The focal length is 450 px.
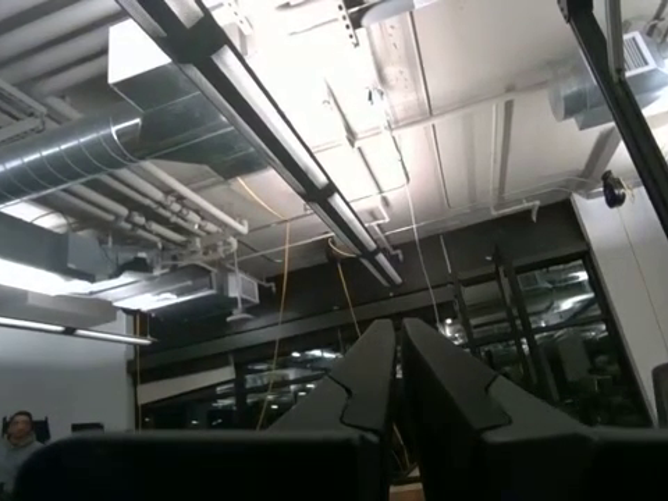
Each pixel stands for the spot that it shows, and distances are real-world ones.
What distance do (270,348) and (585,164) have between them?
3.499m

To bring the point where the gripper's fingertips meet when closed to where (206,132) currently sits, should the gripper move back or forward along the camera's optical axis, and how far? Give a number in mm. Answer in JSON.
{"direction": "forward", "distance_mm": 2170}

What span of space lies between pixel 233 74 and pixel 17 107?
1.646m

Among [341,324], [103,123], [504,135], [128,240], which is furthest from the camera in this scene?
[341,324]

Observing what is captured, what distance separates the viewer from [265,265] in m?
4.828

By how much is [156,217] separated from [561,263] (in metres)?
3.613

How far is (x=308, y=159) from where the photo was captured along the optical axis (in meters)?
2.229

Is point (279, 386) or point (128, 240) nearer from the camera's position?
point (128, 240)

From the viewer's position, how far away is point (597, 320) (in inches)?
150.77

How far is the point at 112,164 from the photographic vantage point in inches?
97.28

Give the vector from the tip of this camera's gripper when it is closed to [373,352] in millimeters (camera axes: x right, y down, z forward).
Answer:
(-9, -1, -24)

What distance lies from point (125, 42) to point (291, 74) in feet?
2.751

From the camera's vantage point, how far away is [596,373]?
3697mm

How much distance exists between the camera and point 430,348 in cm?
8.6

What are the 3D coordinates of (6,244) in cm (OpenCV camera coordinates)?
(-230.9, -4.4, 328.7)

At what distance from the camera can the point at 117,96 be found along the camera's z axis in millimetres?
2555

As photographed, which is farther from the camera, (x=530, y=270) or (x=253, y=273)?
(x=253, y=273)

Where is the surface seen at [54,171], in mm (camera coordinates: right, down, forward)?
(-1506, -425, 2512)

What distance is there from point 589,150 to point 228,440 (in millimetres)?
4139

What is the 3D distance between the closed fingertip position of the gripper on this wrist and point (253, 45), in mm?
2247

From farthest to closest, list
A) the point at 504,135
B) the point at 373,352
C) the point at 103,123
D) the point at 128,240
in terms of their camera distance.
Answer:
the point at 128,240
the point at 504,135
the point at 103,123
the point at 373,352

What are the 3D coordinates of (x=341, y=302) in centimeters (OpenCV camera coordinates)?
(8.7, 55.0, 475.9)

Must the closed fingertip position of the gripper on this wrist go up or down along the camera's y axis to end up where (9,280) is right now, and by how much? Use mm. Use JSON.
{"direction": "down", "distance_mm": 207}

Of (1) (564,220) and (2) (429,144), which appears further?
(1) (564,220)

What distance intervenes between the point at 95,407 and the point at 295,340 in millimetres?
2103

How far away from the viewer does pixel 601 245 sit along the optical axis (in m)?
3.925

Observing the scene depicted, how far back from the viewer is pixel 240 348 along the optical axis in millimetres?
4958
